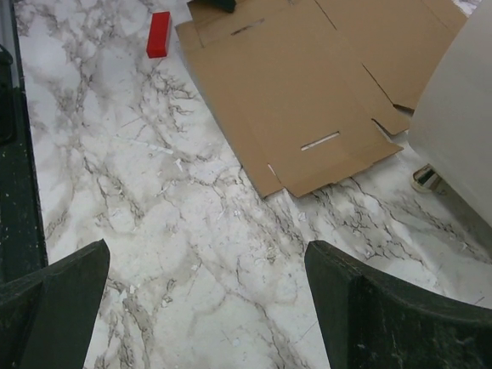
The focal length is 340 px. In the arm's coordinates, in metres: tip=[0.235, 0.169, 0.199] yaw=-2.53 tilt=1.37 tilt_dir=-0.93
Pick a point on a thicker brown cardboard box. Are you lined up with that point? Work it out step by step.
Thicker brown cardboard box: pixel (296, 80)
Where the gripper would land if lowered straight down: (238, 318)
Gap right in the image ~ 0.089 m
Gap up in the image ~ 0.292 m
Image right, in the arm's axes = (cos(yaw), sin(yaw)) = (cos(-2.53), sin(-2.53)) = (-0.819, -0.574)
Image up, in the arm's axes = (-sin(yaw), cos(yaw)) = (0.574, -0.819)
Move = gap right * image right + gap up * image up = 0.089 * (-0.819, -0.574) + 0.292 * (0.574, -0.819) = (0.095, -0.290) m
Target = tip + move = (0.235, 0.169) + (0.095, -0.290) = (0.330, -0.121) m
Distance to move = sqrt(0.095**2 + (-0.290)**2) = 0.305 m
Lined up (within 0.02 m)? 0.305 >= 0.02, so no
